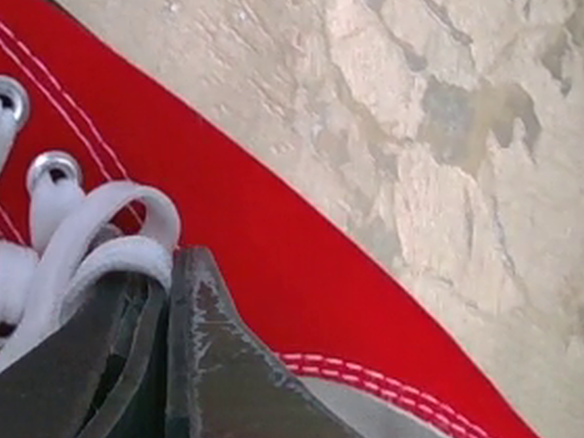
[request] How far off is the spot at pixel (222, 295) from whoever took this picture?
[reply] Around 11.8 centimetres
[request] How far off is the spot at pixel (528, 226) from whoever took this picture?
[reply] Around 27.2 centimetres
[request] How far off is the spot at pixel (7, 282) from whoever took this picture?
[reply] Around 14.1 centimetres
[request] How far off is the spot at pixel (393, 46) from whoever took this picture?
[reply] Around 25.1 centimetres
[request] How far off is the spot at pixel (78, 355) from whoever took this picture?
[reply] Around 9.5 centimetres
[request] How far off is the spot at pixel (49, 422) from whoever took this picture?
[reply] Around 7.7 centimetres
